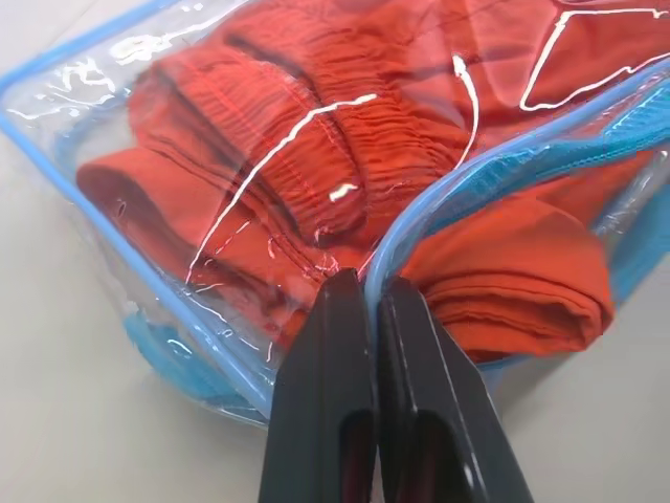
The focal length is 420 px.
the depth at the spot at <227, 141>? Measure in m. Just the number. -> 0.129
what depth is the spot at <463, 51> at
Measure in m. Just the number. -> 0.139
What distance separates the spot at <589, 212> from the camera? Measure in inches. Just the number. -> 4.4
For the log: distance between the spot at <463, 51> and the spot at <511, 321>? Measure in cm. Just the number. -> 9.6
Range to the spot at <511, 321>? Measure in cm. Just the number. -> 9.2
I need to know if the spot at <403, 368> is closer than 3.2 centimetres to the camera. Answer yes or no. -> No.
